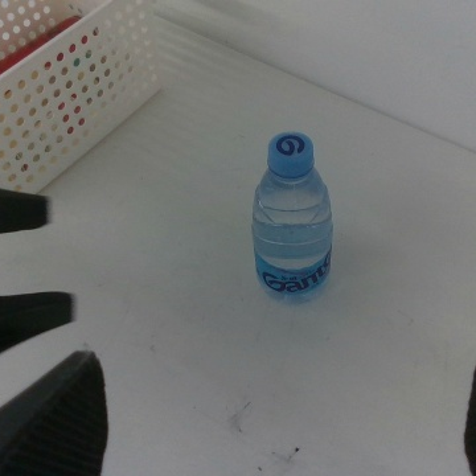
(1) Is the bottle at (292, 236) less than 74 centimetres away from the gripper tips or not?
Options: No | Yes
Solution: Yes
